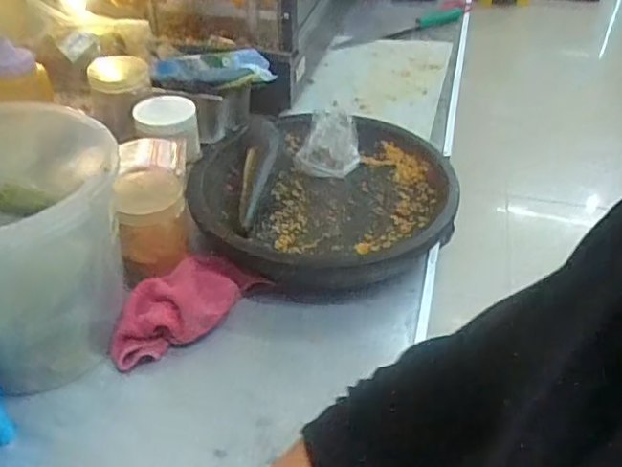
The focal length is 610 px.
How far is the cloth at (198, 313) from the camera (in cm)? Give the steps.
Edges: (112, 362), (265, 280)
Real size ≈ 21.0 cm
Apparent size = √((265 - 112)² + (362 - 280)²) = 174 px
Distance = focal length · real size / apparent size = 610 · 21.0 / 174 = 73.6 cm
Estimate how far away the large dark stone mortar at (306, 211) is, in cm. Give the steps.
Edges: (186, 198), (459, 198)
Real size ≈ 40.5 cm
Apparent size = 459 - 186 = 273 px
Distance = focal length · real size / apparent size = 610 · 40.5 / 273 = 90.5 cm
